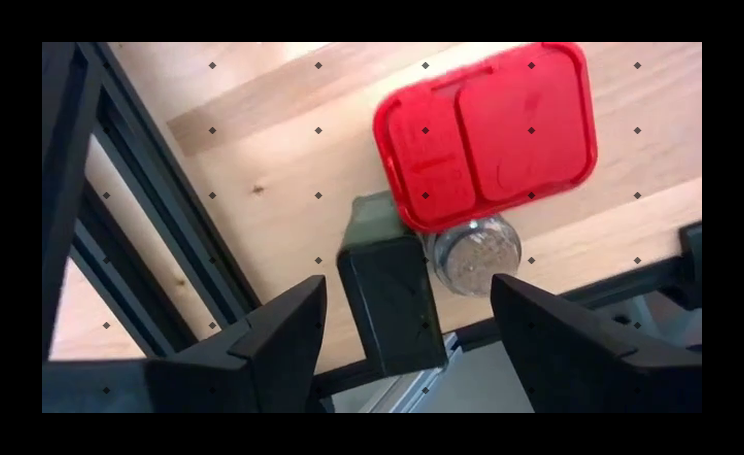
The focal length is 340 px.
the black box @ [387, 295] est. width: 3.1 centimetres.
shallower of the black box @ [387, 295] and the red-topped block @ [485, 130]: The red-topped block.
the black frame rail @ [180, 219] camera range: 18.2 centimetres.
